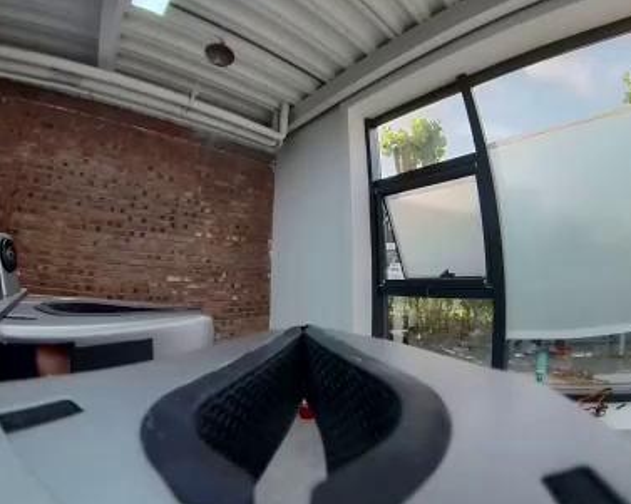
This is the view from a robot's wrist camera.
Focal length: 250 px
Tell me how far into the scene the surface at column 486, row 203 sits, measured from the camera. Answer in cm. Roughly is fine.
Roughly 143 cm from the viewpoint.
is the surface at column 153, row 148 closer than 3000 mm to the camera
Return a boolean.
True
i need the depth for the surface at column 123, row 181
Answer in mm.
1746 mm.
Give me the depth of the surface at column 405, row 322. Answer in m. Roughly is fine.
It's about 2.00 m away.
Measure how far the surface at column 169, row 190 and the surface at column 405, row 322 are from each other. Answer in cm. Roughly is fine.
That's roughly 230 cm.
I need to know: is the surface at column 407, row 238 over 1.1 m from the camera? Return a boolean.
True
